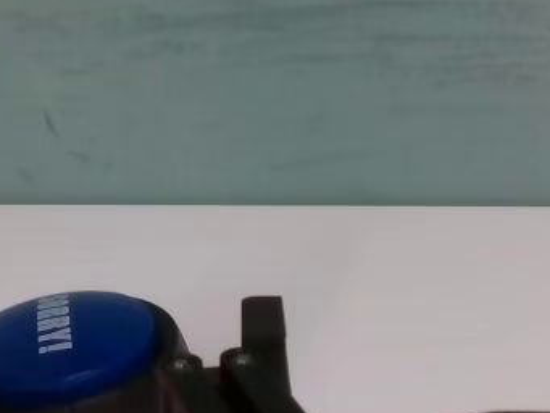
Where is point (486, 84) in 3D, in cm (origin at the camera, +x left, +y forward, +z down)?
(-10.1, 47.2, -5.9)

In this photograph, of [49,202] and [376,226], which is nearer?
[376,226]

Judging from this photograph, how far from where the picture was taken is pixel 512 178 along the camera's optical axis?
0.49m

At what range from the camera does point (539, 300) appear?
395 millimetres

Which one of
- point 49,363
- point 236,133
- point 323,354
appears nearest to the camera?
point 49,363

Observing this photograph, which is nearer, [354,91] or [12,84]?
[354,91]

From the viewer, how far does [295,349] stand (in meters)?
0.38

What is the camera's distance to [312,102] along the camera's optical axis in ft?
1.63

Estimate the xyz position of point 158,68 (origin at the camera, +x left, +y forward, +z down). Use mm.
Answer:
(61, 508, -73)

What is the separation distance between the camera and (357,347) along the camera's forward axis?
372mm

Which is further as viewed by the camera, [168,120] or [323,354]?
[168,120]

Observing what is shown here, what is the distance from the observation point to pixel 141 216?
1.707 feet

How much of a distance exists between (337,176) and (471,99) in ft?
0.26

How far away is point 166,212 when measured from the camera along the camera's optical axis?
1.713 ft

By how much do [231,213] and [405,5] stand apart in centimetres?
13.9

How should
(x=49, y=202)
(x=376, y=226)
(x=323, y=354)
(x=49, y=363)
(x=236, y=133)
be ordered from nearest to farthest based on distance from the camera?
(x=49, y=363), (x=323, y=354), (x=376, y=226), (x=236, y=133), (x=49, y=202)

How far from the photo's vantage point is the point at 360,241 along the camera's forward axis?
1.527ft

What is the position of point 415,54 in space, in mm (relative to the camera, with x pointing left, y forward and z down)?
(-68, 475, -74)

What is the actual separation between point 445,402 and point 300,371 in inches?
2.15

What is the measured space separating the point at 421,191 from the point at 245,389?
370 millimetres

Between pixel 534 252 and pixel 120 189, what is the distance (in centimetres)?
22.7

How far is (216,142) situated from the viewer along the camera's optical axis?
1.694ft

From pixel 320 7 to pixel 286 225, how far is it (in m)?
0.11
